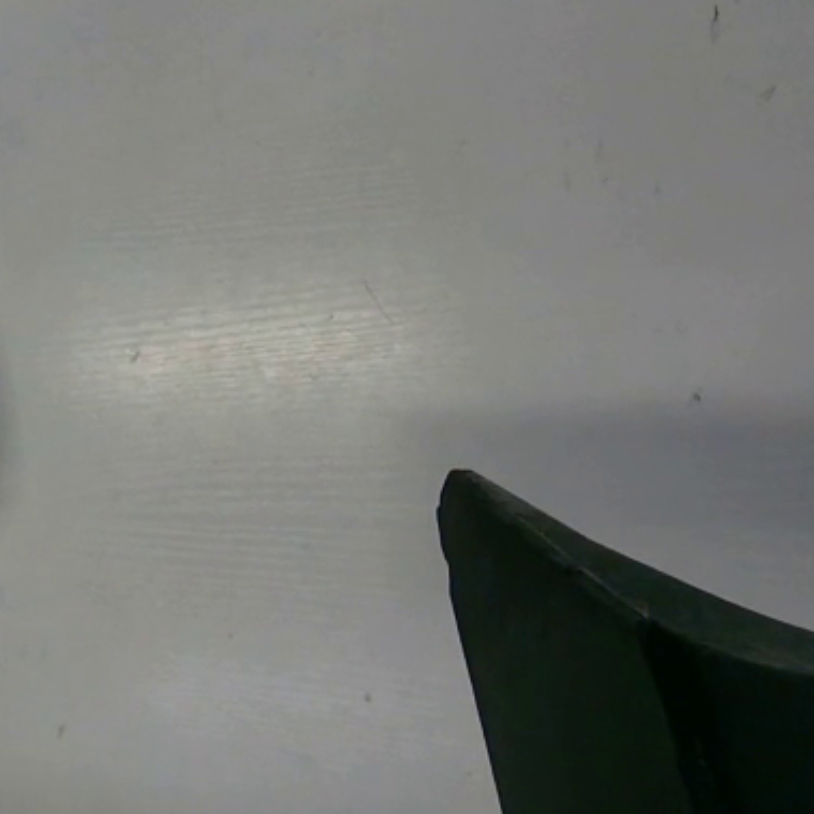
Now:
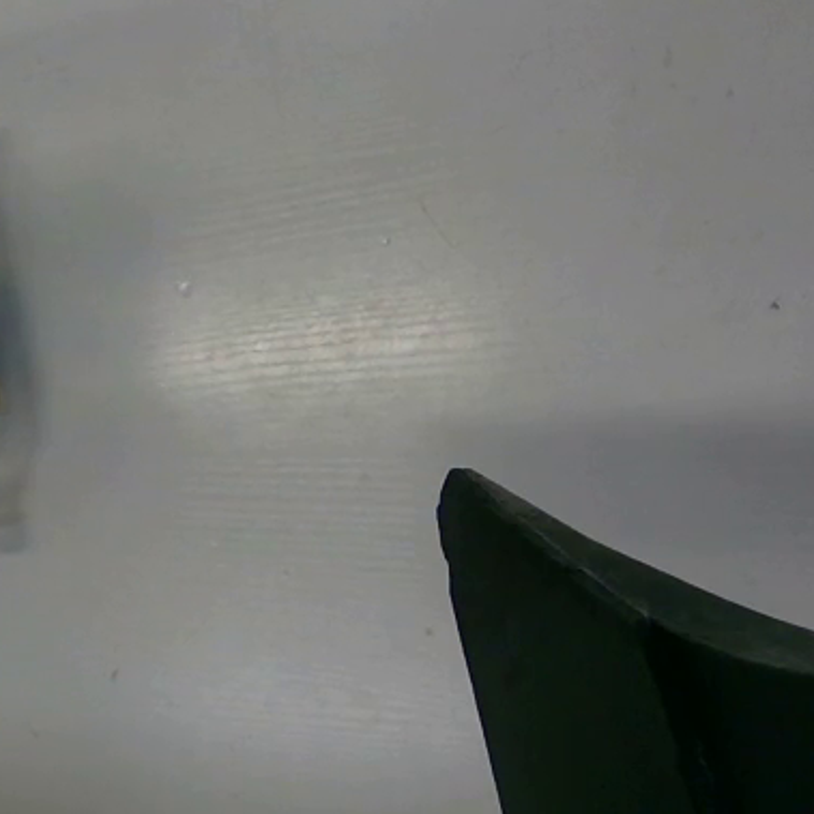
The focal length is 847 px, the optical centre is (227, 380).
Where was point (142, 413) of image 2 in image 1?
[91, 473]
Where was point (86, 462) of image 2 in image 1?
[35, 520]
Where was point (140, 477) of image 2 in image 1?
[88, 536]
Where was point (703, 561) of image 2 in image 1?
hidden
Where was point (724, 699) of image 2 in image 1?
on the gripper
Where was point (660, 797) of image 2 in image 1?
on the gripper
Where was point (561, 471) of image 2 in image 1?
hidden
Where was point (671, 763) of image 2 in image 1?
on the gripper
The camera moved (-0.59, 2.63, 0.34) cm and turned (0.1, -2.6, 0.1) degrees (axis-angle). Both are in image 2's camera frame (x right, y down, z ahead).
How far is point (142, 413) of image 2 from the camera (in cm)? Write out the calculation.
Match in image 1: (91, 473)
Lens distortion: small
Without the rotation = (91, 473) rotated by (-0.1, 2.6, -0.1) degrees = (130, 474)
Disparity in y = 474 - 413 = 61 px
Pixels from centre = 474 - 380 = 94 px
Depth = (focal length * move down - pixels from centre * move ahead) / disparity = (847 * 2.63 - 94 * 0.34) / 61 = (2227.61 - 31.96) / 61 = 2195.65 / 61 = 36.0 cm
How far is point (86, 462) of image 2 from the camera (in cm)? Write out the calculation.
Match in image 1: (35, 520)
Lens distortion: small
Without the rotation = (35, 520) rotated by (-0.1, 2.6, -0.1) degrees = (75, 521)
Disparity in y = 521 - 462 = 59 px
Pixels from centre = 521 - 380 = 141 px
Depth = (focal length * move down - pixels from centre * move ahead) / disparity = (847 * 2.63 - 141 * 0.34) / 59 = (2227.61 - 47.94) / 59 = 2179.67 / 59 = 36.9 cm
